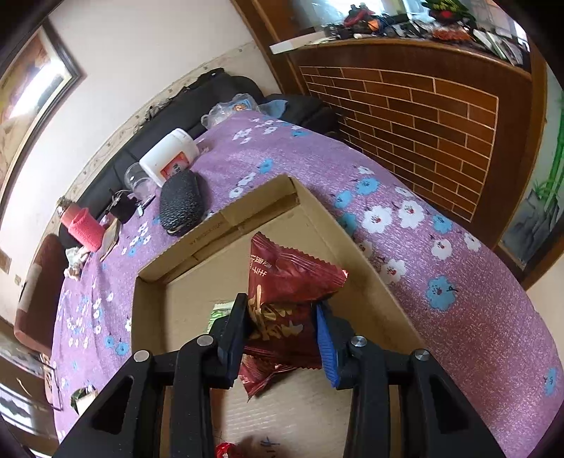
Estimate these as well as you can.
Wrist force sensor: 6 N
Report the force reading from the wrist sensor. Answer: The wrist force sensor reads 6 N.
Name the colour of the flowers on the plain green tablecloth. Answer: The tablecloth is purple rather than plain green, and its flowers are white and blue.
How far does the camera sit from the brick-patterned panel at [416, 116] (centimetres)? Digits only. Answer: 51.7
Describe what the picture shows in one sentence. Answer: A black two-fingered gripper holds a dark red packet over an open box on a table with a purple flowered cloth, with assorted items behind it.
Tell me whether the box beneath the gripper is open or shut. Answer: Open at the top
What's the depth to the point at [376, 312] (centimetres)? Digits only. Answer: 13.1
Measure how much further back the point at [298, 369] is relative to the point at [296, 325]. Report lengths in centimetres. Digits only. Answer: 2.9
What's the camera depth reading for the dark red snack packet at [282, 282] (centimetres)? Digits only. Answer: 10.4
